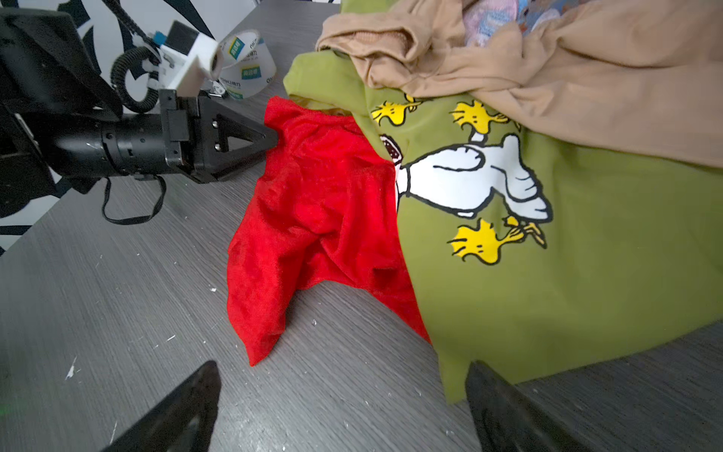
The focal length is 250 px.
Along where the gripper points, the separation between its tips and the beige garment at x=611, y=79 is 146 millimeters.
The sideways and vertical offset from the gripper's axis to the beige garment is 196 millimeters to the right and 95 millimeters up.
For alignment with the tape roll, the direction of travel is left.
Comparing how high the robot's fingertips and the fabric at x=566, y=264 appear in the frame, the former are lower.
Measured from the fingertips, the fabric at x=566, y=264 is 136 millimeters away.
